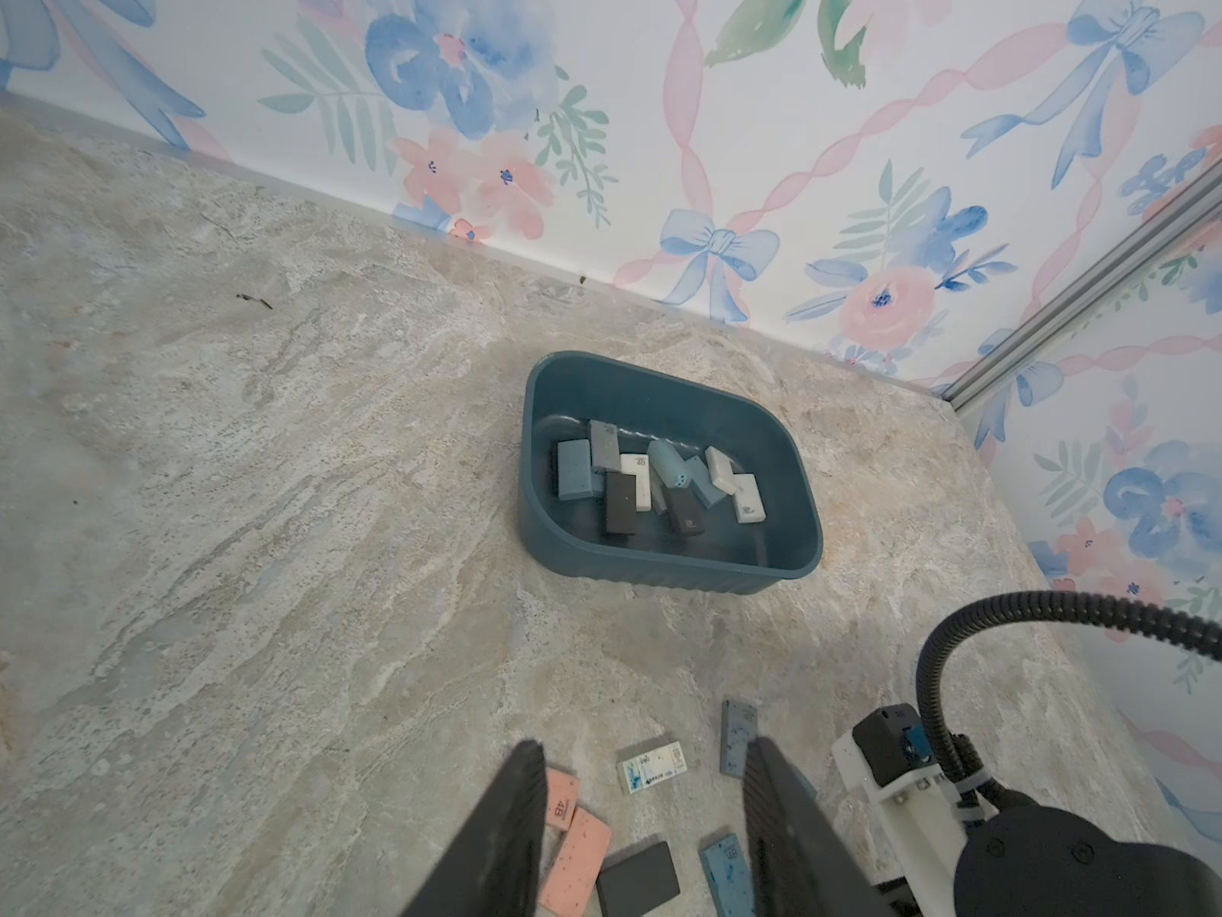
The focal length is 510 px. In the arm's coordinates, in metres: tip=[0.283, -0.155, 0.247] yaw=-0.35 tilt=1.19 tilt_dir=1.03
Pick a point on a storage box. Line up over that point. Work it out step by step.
Storage box: pixel (671, 574)
Where the gripper would land: (450, 853)
Gap right in the image ≈ 0.109 m
Gap up in the image ≈ 0.150 m
Image right, in the arm's axes = (cos(yaw), sin(yaw)) = (cos(-0.35), sin(-0.35)) = (0.939, -0.343)
Image up, in the arm's axes = (-sin(yaw), cos(yaw)) = (0.343, 0.939)
Move = gap right × image right + gap up × image up = 0.109 × (0.939, -0.343) + 0.150 × (0.343, 0.939) = (0.154, 0.103) m
Goal = tip + move = (0.283, -0.155) + (0.154, 0.103) = (0.437, -0.052) m
Distance to move = √(0.154² + 0.103²) = 0.185 m
Lined up to begin with (within 0.02 m)? 0.185 ≥ 0.02, so no
